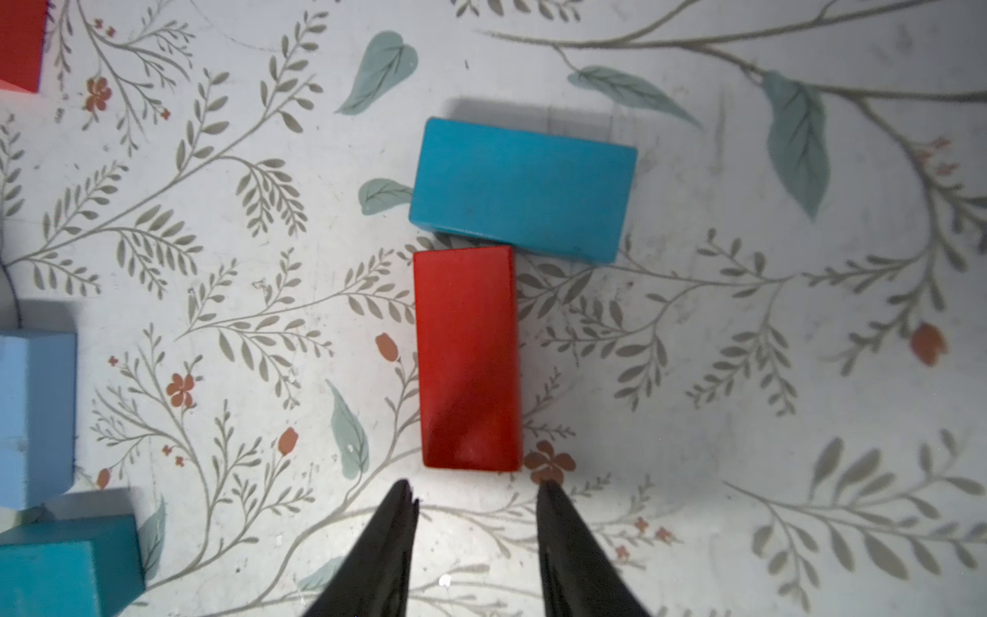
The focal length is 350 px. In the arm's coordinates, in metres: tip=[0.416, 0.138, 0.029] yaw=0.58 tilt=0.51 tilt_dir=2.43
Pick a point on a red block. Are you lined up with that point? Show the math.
Red block: pixel (468, 357)
Going straight down, the gripper lands at: (489, 468)
Gap right in the image ≈ -0.004 m
Gap up in the image ≈ 0.036 m
Image right, in the arm's axes = (cos(yaw), sin(yaw)) = (cos(0.58), sin(0.58)) = (0.836, 0.548)
Image up, in the arm's axes = (-sin(yaw), cos(yaw)) = (-0.548, 0.836)
Move = gap right · image right + gap up · image up = -0.004 · (0.836, 0.548) + 0.036 · (-0.548, 0.836) = (-0.023, 0.028) m
New position = tip + move = (0.416, 0.138) + (-0.023, 0.028) = (0.393, 0.166) m
Length of the move = √((-0.023)² + 0.028²) = 0.036 m
Lined up (within 0.02 m)? 0.036 ≥ 0.02, so no
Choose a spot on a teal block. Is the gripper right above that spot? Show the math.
Teal block: pixel (523, 189)
Going straight down, the gripper lands at: (489, 468)
Gap right in the image ≈ 0.011 m
Gap up in the image ≈ 0.079 m
Image right, in the arm's axes = (cos(yaw), sin(yaw)) = (cos(0.58), sin(0.58)) = (0.836, 0.548)
Image up, in the arm's axes = (-sin(yaw), cos(yaw)) = (-0.548, 0.836)
Move = gap right · image right + gap up · image up = 0.011 · (0.836, 0.548) + 0.079 · (-0.548, 0.836) = (-0.034, 0.072) m
New position = tip + move = (0.416, 0.138) + (-0.034, 0.072) = (0.382, 0.210) m
Length of the move = √((-0.034)² + 0.072²) = 0.080 m
Lined up (within 0.02 m)? 0.080 ≥ 0.02, so no
